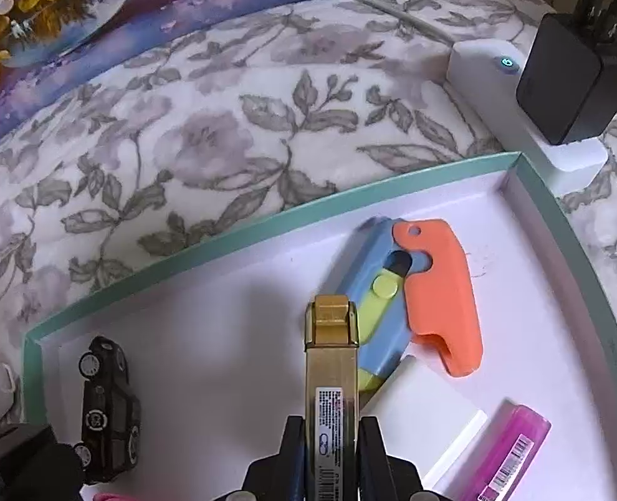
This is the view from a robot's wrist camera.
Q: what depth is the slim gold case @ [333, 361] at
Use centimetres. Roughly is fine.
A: 11 cm
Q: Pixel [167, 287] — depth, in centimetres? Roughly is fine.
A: 19 cm
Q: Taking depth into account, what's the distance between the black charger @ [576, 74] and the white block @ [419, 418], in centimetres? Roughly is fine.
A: 17 cm
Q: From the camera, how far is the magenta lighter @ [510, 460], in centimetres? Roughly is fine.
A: 13 cm
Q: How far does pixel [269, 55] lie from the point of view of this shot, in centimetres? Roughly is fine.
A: 28 cm
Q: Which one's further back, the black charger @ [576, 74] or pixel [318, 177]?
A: pixel [318, 177]
